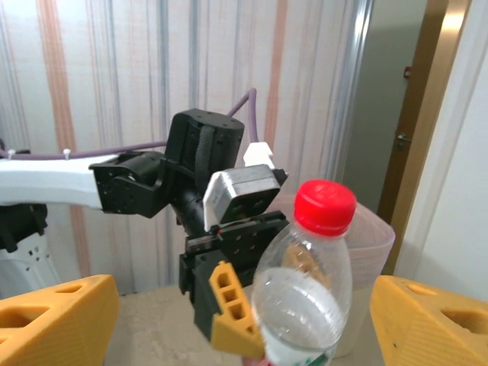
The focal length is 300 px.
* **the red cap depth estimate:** 15.3 cm.
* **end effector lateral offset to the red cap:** Right by 4.0 cm.
